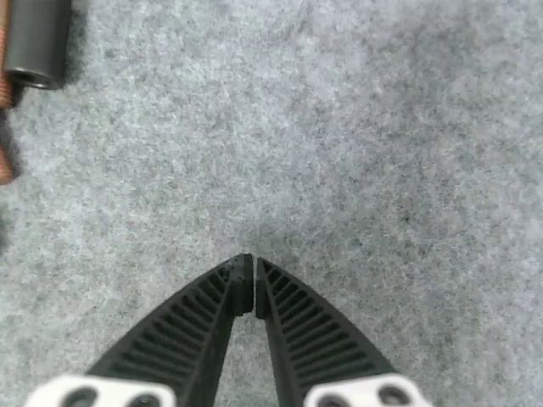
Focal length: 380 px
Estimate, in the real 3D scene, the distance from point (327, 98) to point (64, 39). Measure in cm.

~9.7 cm

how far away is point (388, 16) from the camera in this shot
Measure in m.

About 0.146 m from the camera.

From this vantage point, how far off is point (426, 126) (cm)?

It's 14.3 cm away.

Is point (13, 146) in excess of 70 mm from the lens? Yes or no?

Yes

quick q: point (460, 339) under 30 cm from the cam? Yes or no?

Yes

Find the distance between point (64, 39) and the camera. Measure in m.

Estimated at 0.138 m.

